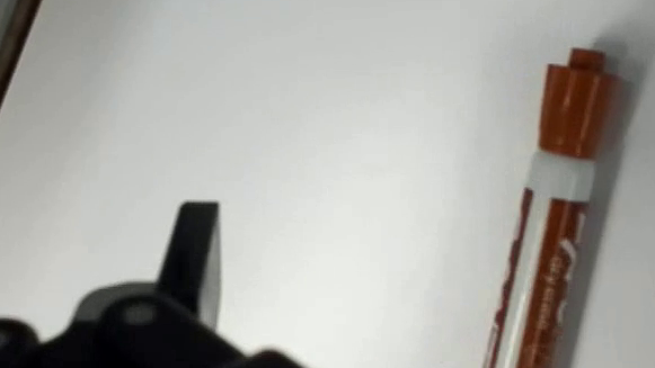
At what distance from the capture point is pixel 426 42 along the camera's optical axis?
0.822 feet

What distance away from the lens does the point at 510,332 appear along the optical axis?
242mm

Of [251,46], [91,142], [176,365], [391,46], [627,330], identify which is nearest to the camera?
[176,365]

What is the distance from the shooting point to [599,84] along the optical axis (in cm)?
22.1

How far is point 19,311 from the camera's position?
0.339 meters

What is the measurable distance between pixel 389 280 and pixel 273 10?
9.6 cm

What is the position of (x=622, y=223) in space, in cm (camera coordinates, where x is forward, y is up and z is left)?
(23.2, -1.1, -8.1)

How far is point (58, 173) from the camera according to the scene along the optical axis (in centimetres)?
32.2

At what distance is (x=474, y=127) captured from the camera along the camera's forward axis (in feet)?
0.811

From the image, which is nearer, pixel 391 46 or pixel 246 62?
pixel 391 46

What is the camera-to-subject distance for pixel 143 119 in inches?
11.84

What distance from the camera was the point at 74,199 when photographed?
1.049ft

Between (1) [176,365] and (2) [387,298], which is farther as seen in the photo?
(2) [387,298]

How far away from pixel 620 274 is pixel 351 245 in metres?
0.081

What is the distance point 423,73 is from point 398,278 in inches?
2.55

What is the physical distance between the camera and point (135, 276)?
1.020 ft

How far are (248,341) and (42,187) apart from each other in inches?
4.23

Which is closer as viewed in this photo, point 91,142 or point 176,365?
point 176,365

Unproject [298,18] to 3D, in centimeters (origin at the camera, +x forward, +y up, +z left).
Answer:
(26.8, 5.4, 1.0)

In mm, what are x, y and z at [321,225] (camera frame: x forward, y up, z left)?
(273, -14, 2)

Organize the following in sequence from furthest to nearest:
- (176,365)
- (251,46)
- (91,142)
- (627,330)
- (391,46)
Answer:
(91,142), (251,46), (391,46), (627,330), (176,365)

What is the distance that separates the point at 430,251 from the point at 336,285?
1.38 inches

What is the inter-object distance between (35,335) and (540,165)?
161mm
